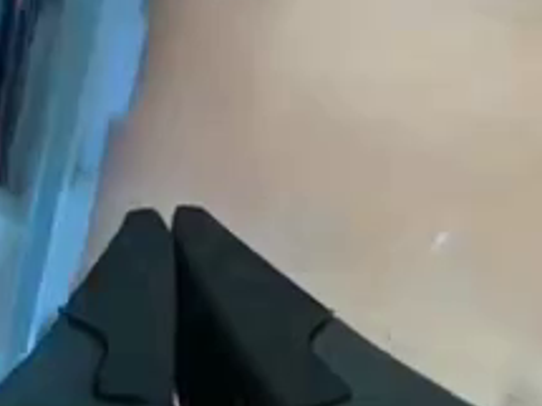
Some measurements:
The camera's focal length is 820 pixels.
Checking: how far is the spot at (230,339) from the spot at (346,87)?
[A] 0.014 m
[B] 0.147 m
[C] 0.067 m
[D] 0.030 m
C
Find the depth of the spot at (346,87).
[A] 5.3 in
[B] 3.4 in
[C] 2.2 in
A
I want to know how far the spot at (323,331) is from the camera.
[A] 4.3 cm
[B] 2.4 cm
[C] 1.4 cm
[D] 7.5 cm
D
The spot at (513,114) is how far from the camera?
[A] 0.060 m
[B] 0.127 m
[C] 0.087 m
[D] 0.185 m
B
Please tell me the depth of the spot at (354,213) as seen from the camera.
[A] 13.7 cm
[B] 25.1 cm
A
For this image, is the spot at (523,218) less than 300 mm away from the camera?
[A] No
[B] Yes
B
